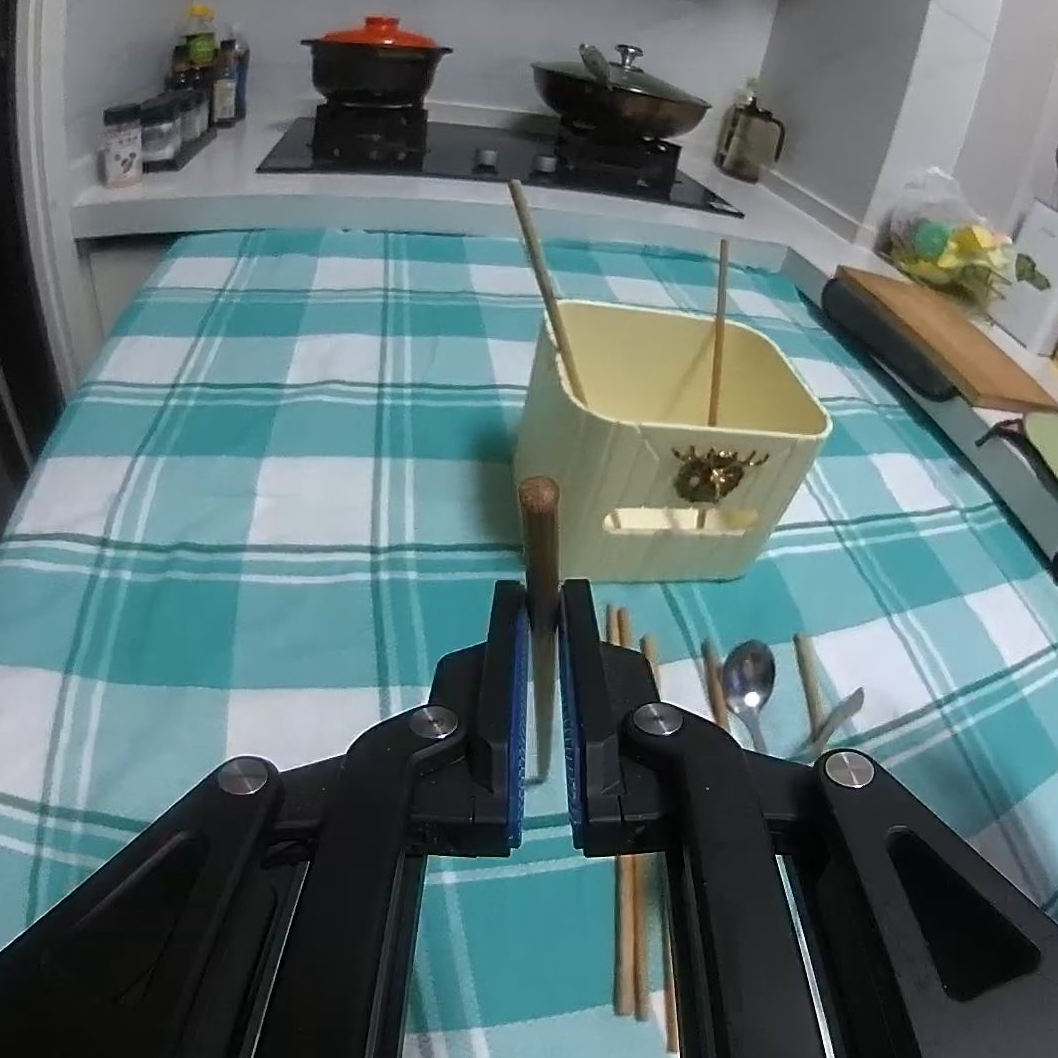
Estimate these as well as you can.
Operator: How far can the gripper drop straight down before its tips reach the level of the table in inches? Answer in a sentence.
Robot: The tool tip's height over the table is 7.0 inches.
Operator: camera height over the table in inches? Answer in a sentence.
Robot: The lens's height over the table is 11.3 inches.
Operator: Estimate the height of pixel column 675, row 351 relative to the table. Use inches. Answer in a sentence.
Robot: Pixel column 675, row 351 is 3.8 inches above the table.
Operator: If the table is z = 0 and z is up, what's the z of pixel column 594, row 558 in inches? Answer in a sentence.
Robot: Relative to the table, the height of pixel column 594, row 558 is 1.0 inches.
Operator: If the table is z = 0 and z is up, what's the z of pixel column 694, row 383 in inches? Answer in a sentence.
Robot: Pixel column 694, row 383 is 2.9 inches above the table.
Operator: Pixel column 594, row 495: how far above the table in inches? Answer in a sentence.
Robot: Measured up from the table, pixel column 594, row 495 is at 2.9 inches.
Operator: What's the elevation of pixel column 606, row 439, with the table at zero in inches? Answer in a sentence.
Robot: Pixel column 606, row 439 is 4.4 inches above the table.
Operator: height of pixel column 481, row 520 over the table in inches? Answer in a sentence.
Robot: Measured up from the table, pixel column 481, row 520 is at 0.0 inches.
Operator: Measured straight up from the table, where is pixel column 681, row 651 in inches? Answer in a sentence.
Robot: Relative to the table, the height of pixel column 681, row 651 is 0.0 inches.
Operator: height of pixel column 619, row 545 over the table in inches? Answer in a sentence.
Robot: Pixel column 619, row 545 is 1.4 inches above the table.
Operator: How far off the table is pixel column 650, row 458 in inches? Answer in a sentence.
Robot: Relative to the table, the height of pixel column 650, row 458 is 4.0 inches.
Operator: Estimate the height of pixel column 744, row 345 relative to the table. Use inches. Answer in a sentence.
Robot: Measured up from the table, pixel column 744, row 345 is at 4.4 inches.
